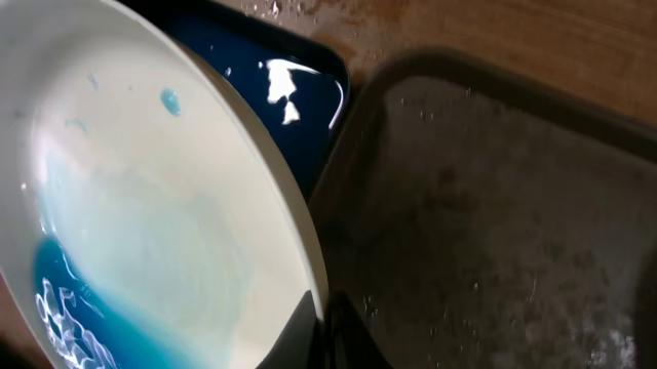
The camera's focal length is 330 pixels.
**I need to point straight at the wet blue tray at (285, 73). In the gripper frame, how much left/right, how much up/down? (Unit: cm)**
Go 2.9 cm to the left and 4.4 cm up.

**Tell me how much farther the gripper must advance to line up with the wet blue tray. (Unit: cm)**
Close to 17.5 cm.

